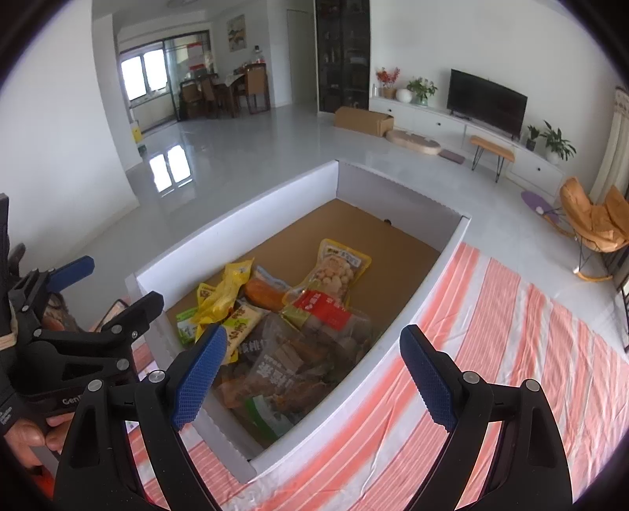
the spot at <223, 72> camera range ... 3.59 m
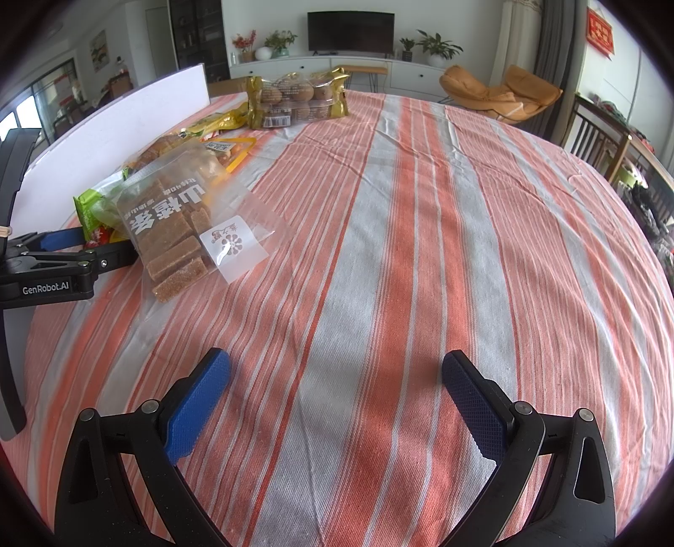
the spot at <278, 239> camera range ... 0.16 m
